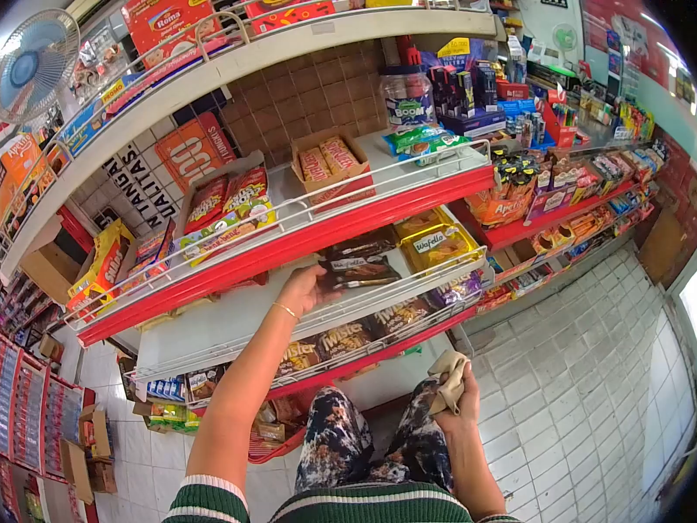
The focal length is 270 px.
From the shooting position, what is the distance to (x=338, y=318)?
487 millimetres

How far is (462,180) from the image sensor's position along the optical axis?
37.6cm

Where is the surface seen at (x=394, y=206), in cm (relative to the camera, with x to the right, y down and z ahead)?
(6.7, -7.8, 37.4)

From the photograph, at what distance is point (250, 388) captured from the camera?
309 millimetres

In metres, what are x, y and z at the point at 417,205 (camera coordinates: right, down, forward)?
(0.103, -0.082, 0.381)

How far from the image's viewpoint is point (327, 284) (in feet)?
1.533

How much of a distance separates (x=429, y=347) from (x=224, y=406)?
86.5cm

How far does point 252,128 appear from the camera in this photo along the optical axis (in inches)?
18.53

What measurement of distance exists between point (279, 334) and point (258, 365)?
0.056m

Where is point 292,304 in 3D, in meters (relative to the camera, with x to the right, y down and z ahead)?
(-0.087, 0.067, 0.404)

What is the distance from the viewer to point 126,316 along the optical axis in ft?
1.167

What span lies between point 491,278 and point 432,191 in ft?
0.861

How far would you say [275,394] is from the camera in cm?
61.6

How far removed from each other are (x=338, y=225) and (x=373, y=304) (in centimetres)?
18.6

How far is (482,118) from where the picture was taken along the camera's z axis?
0.549 m

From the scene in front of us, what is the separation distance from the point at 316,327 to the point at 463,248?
32.3cm

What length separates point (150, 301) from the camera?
35.1 cm
